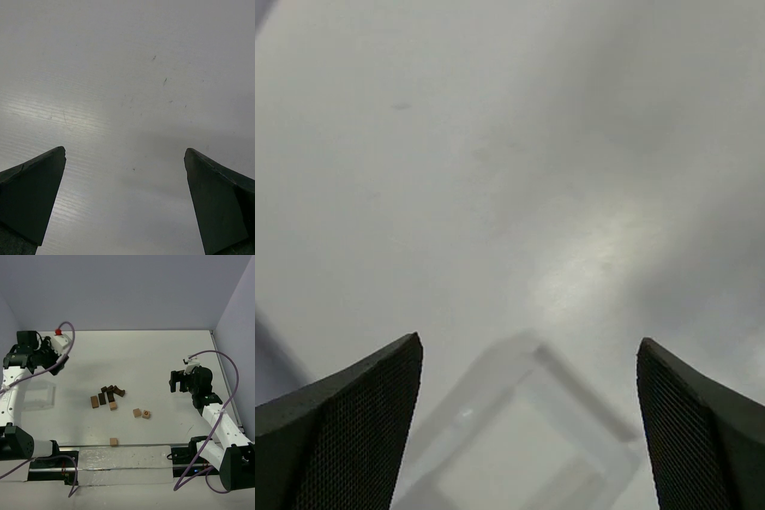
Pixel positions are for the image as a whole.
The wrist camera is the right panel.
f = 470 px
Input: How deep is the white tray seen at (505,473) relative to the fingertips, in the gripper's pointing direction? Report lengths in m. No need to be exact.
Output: Still 0.05 meters.
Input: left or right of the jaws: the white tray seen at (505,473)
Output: Pretty sure it's left.
